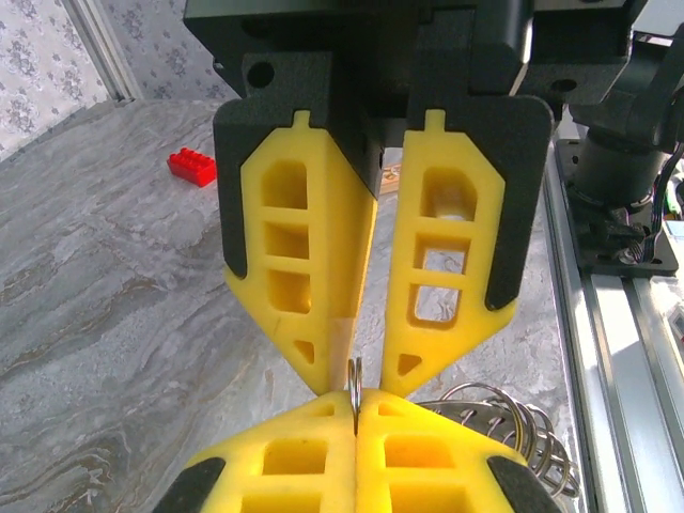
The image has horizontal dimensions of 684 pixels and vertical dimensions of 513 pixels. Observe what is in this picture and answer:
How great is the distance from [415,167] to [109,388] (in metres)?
0.31

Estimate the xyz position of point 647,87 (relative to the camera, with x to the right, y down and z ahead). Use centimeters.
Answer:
(20.3, -11.5, 28.1)

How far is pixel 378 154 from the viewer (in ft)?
0.45

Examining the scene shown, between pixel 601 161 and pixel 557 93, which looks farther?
pixel 601 161

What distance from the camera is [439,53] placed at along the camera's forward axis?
76 mm

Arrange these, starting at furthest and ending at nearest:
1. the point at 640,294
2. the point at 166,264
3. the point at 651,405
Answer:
1. the point at 166,264
2. the point at 640,294
3. the point at 651,405

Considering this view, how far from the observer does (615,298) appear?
1.029 feet

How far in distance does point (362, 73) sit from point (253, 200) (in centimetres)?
3.9

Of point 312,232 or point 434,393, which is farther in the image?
point 434,393

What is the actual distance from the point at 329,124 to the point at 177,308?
0.31 m

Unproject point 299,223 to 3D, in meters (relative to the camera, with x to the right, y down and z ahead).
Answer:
(-0.010, -0.007, 0.090)

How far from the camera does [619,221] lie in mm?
353

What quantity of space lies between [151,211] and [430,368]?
1.475 feet

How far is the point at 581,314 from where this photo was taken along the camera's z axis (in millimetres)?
307

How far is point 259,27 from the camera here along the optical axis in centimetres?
8.8

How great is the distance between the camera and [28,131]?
64.4 cm

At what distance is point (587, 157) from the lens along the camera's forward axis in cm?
36.1

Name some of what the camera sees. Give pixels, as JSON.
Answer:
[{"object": "keyring", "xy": [354, 379]}]
